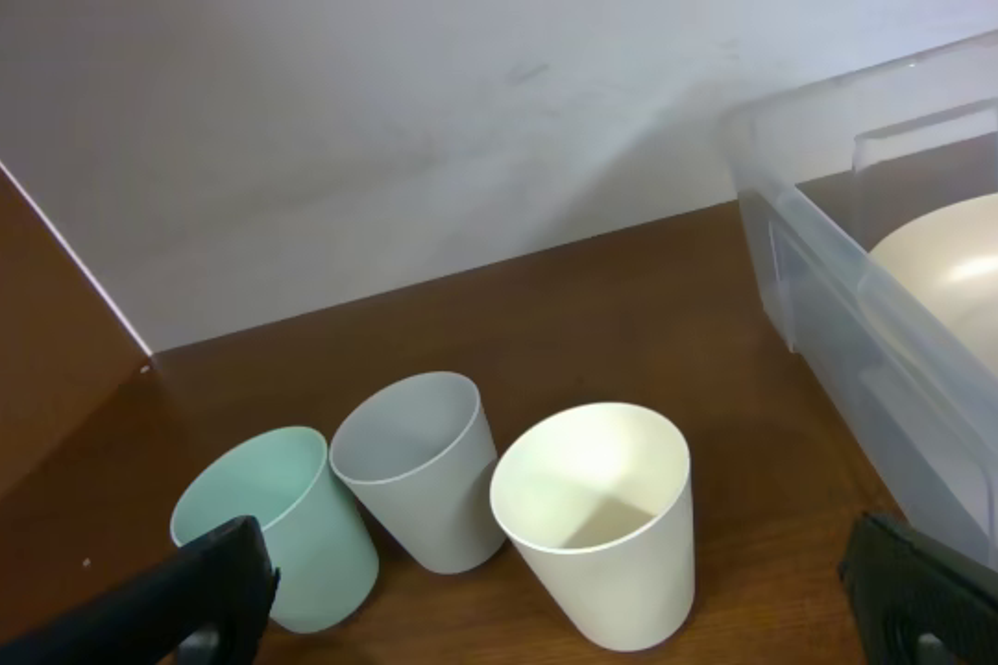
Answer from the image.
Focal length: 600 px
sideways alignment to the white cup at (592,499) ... right: 1.3 centimeters
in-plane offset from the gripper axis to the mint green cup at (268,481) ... left: 15.8 centimeters and down: 14.0 centimeters
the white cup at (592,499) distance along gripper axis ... 14.3 centimeters
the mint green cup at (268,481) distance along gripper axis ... 18.2 centimeters
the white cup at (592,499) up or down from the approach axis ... down
